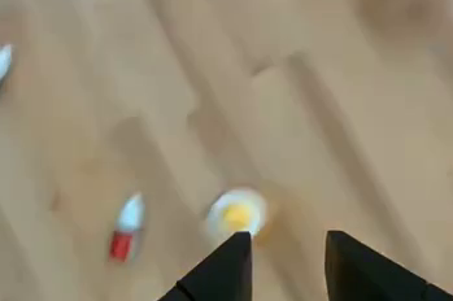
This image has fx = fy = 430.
Q1. A person facing toward the camera: which side of the red-capped bottle located at [125, 226] is the yellow-capped bottle located at [235, 214] on for them, left or right?
A1. left

Q2. If the red-capped bottle located at [125, 226] had been mistakenly moved to exactly where the yellow-capped bottle located at [235, 214] is, which way would it need to go back in the image, right or left?
A2. left

